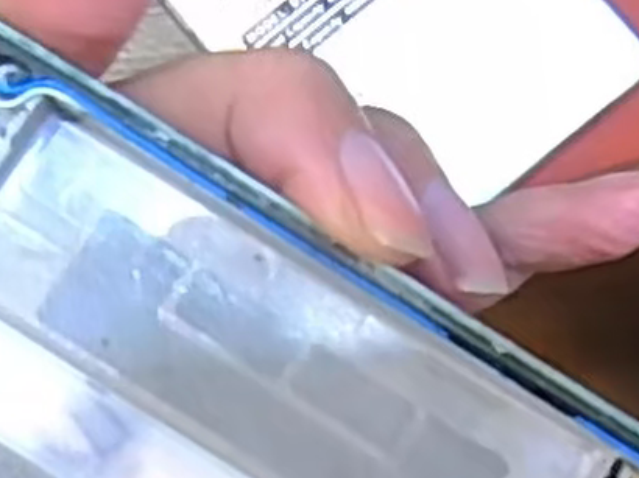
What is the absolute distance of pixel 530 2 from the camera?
0.200 metres

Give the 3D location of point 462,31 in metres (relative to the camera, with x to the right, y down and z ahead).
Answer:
(0.026, -0.037, 0.201)

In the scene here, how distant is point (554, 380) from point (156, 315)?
0.157ft

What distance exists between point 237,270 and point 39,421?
0.028 metres

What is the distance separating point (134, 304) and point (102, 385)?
1.0 cm

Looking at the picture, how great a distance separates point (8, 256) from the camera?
0.134 m

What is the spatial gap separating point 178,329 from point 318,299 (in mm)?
17

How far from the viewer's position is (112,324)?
0.134 metres

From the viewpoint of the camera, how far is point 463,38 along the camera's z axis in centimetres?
20.1

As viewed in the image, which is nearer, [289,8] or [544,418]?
[544,418]

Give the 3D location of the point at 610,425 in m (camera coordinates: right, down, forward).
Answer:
(0.035, 0.022, 0.133)

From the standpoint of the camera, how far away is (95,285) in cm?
13.5

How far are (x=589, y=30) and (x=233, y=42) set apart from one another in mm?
64

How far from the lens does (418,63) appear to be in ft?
0.661

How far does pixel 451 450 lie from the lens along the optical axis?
134mm

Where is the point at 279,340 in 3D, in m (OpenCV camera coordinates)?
(-0.005, 0.012, 0.136)

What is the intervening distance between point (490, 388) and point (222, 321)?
0.033m

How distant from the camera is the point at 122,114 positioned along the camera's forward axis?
13.5 centimetres

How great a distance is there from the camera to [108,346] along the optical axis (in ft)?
0.438
